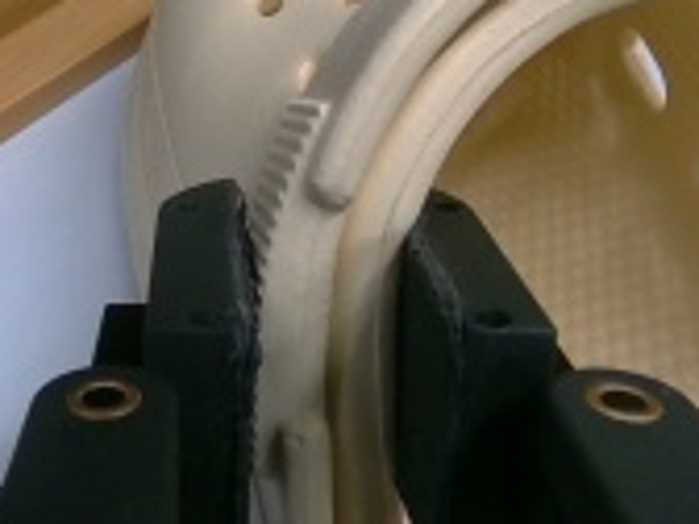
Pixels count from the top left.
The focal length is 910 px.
> Depth to the point at column 518, row 218, please. No need to be exact.
192 millimeters.
> How much distance separates the camera from the point at column 572, row 139? No need to be exact.
188 millimeters.
> Is it the point at column 671, row 185 or the point at column 193, row 343 that's closer to the camera?
The point at column 193, row 343.
> Work out how far the point at column 522, row 234 is from the camera's viewpoint. No need to be exact.
192 millimeters.
> How far does the point at column 193, row 343 sit from the point at column 518, row 218? No need to be exact.
127 millimeters.
> Depth estimate for the point at column 101, row 405, please. No need to be exact.
72 millimeters.
> What's the distance between the point at column 572, row 139 and the point at column 101, row 405? No need to be exact.
138 millimeters.
